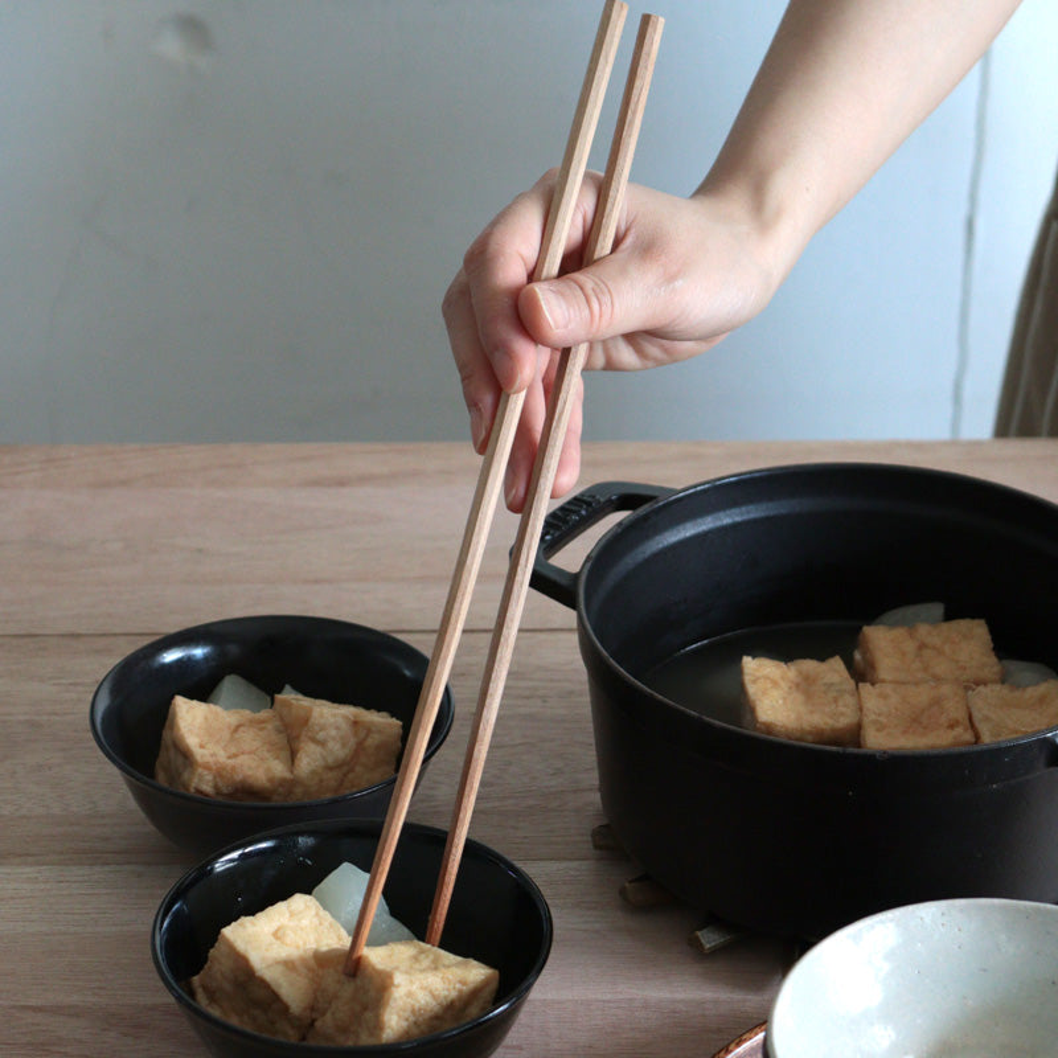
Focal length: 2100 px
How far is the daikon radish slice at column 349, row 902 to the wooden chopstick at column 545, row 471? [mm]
157 mm
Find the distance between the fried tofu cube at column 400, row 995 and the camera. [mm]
619 mm
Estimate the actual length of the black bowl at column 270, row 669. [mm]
128 mm
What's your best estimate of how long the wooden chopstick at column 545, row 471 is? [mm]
293 mm
